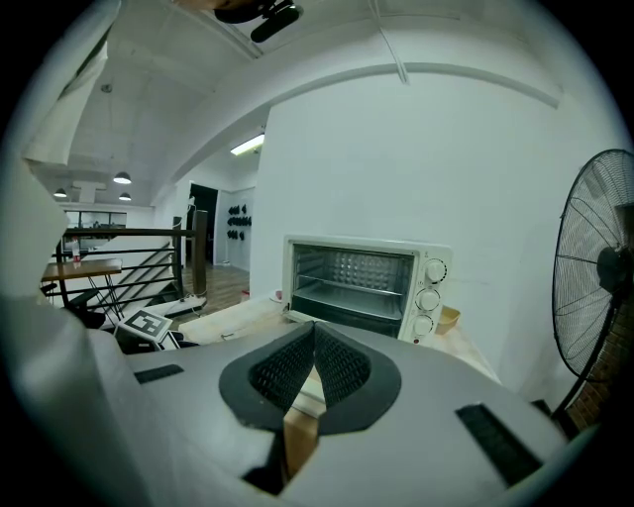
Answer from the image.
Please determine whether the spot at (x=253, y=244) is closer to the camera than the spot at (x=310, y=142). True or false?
False

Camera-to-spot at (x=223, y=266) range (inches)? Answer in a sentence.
The spot at (x=223, y=266) has a depth from the camera of 152.3 in.

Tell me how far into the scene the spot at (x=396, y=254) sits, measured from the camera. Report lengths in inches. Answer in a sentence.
Seen from the camera, the spot at (x=396, y=254) lies at a depth of 12.3 in.

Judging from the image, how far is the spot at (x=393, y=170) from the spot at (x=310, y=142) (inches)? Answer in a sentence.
The spot at (x=310, y=142) lies at a distance from the spot at (x=393, y=170) of about 20.2 in.

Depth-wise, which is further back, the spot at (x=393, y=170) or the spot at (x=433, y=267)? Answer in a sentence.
Of the spot at (x=393, y=170) and the spot at (x=433, y=267), the more distant from the viewpoint is the spot at (x=393, y=170).

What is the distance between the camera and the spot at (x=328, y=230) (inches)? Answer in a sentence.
Relative to the camera, the spot at (x=328, y=230) sits at a depth of 29.5 in.

